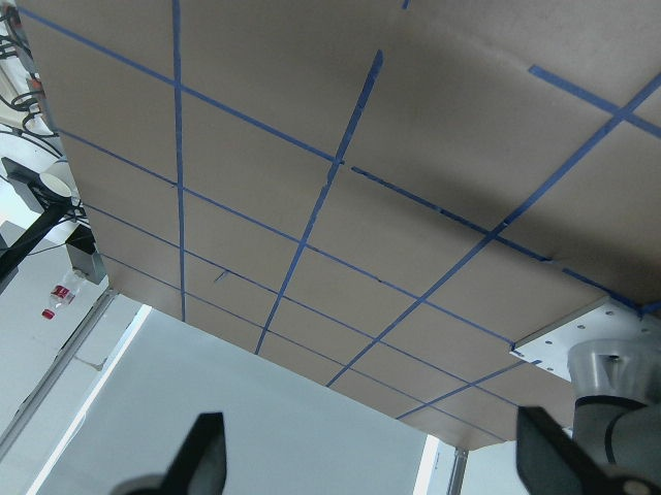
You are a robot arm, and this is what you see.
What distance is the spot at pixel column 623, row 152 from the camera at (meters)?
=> 0.500 meters
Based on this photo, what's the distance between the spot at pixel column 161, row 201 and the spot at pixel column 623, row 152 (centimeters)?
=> 76.2 centimeters
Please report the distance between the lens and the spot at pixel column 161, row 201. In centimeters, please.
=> 92.4 centimeters
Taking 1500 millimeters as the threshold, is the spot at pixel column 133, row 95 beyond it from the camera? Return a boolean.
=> false
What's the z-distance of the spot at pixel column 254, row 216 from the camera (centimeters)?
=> 84.9 centimeters
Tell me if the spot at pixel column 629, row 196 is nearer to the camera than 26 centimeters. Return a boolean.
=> false
